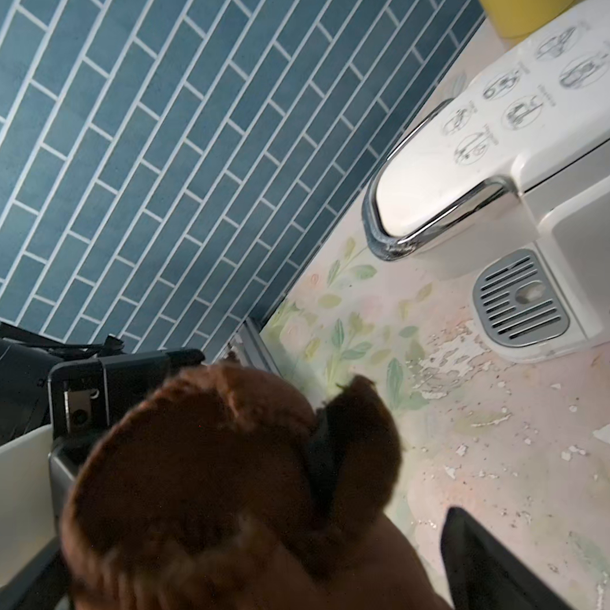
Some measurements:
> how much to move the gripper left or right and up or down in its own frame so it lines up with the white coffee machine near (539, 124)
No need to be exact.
6 inches right, 3 inches up
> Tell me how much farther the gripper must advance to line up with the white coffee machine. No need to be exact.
7 inches
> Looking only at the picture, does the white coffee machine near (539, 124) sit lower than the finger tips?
no
